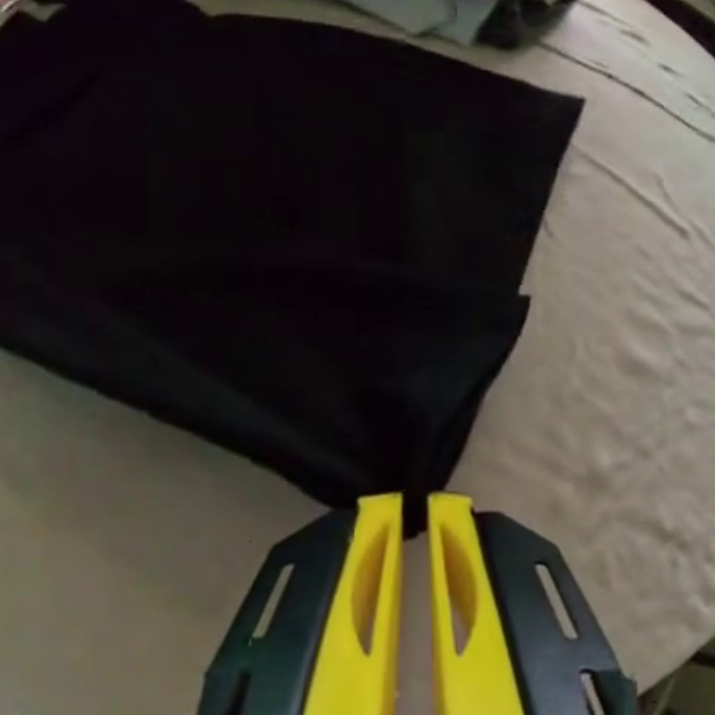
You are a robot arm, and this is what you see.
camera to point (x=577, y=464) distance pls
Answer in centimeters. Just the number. 27.8
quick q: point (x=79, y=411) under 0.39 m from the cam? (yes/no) yes
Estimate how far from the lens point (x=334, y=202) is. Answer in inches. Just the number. 13.3
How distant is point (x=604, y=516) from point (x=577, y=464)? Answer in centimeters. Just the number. 4.1
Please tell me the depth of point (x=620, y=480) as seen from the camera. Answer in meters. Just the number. 0.275
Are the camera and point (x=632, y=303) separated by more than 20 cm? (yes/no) yes
